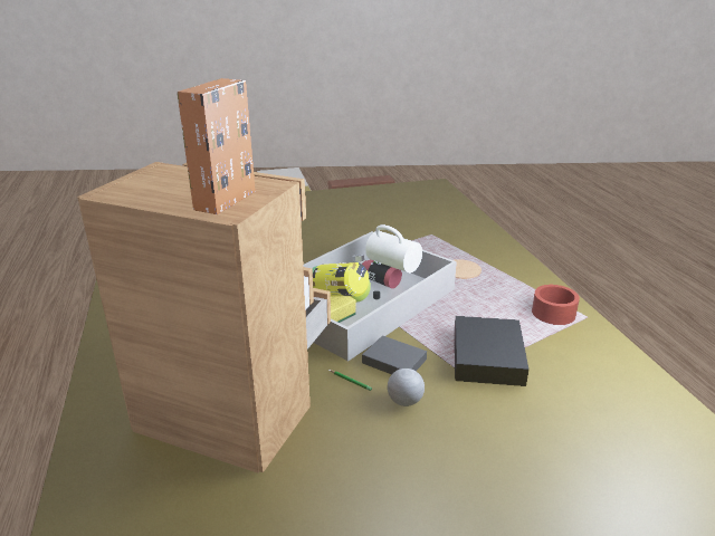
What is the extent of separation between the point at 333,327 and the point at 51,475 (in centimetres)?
53.9

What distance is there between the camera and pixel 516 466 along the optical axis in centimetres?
96.5

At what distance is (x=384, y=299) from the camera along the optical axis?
141.1 centimetres

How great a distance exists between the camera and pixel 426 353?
1202mm

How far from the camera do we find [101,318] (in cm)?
135.0

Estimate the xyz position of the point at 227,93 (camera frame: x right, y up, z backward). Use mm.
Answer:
(-162, 218, -755)

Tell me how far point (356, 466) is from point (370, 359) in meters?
0.26

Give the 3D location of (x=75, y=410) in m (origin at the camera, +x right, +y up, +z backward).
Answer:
(-0.503, -0.254, -1.083)

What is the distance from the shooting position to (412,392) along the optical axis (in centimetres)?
105.4

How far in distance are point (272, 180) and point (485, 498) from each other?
1.876 ft

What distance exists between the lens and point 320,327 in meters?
1.12

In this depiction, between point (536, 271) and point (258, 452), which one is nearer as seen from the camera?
point (258, 452)

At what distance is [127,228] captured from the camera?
0.83 metres

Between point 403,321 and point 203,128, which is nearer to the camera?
point 203,128

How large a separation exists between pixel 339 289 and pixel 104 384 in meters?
0.49

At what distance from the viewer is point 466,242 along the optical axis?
1692 mm

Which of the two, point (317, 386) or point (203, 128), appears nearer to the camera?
point (203, 128)
